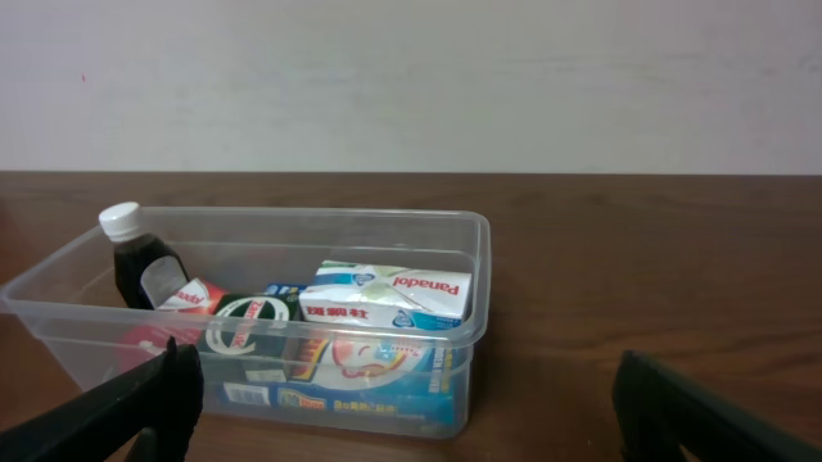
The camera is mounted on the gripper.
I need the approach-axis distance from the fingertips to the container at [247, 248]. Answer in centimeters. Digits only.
24.8
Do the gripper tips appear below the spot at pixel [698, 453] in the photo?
no
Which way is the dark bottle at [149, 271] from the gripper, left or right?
left
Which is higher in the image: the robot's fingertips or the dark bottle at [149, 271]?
the dark bottle at [149, 271]
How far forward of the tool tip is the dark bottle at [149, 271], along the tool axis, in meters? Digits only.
0.219
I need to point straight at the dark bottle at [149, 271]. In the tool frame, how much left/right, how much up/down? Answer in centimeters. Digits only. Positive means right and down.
(-21.1, 10.0)
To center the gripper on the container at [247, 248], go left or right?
left
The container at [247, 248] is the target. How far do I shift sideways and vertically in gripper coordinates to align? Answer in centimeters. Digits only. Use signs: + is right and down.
(-14.0, 9.3)
